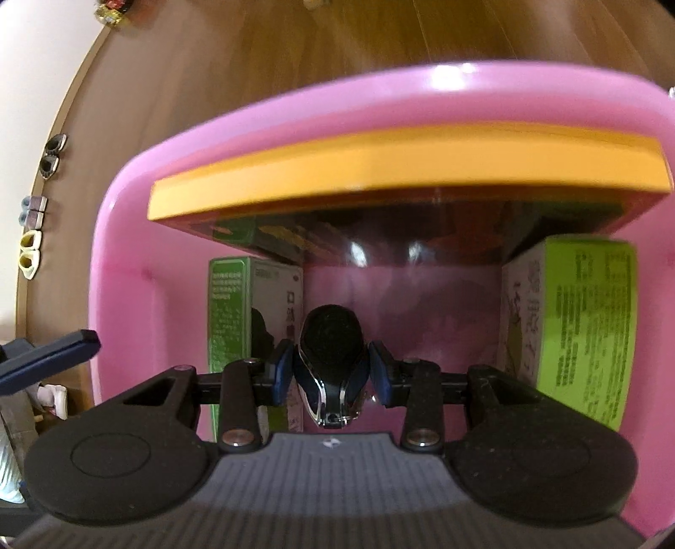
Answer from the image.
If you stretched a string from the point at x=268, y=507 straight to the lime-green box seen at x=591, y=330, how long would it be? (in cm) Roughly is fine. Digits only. 10
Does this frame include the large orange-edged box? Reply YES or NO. YES
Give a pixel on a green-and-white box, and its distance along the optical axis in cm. x=230, y=313, 16 cm
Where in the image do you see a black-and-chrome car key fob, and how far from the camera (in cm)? x=331, y=359, 13 cm
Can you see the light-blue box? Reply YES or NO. NO
